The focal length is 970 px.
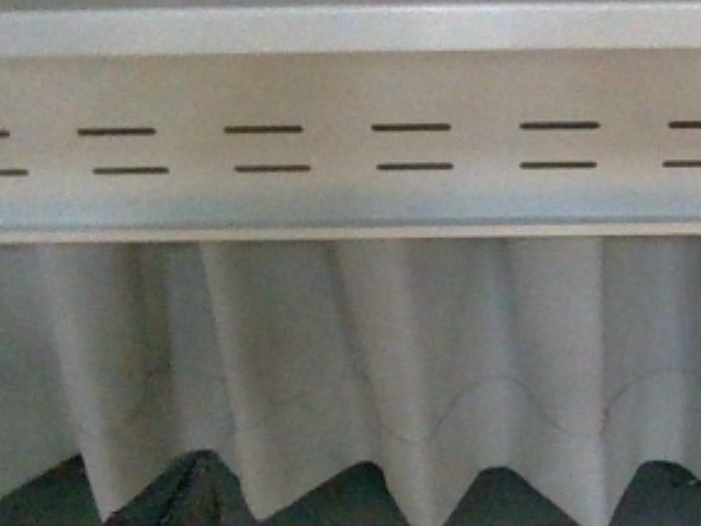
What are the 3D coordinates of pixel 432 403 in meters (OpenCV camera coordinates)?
(0.066, 0.111, 0.767)

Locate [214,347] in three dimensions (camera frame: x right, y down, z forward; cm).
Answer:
(-10.8, 6.9, 81.2)

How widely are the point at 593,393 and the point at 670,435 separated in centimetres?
8.1

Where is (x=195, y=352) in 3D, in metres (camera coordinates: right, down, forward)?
(-0.125, 0.074, 0.825)

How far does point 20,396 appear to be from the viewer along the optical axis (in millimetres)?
842

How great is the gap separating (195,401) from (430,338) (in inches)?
8.46

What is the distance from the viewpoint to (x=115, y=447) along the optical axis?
2.602 feet

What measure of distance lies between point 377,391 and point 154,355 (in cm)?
19.0

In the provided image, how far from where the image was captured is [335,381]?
2.649 ft

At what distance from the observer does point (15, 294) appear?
797 millimetres

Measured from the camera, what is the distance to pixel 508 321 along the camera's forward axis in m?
0.753

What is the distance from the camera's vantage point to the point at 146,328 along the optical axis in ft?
2.645

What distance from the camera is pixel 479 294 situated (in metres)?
0.747

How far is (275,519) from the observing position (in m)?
0.824

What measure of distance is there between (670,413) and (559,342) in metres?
0.128

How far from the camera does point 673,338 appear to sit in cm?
76.6

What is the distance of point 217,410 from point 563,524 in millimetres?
304
